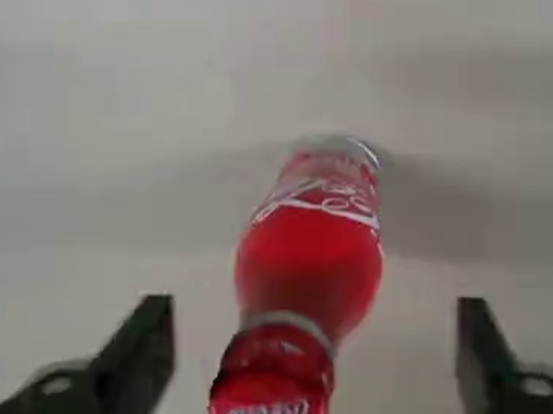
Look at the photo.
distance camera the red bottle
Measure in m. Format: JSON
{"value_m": 0.181}
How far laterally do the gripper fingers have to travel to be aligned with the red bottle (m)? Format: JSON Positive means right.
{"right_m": -0.004}
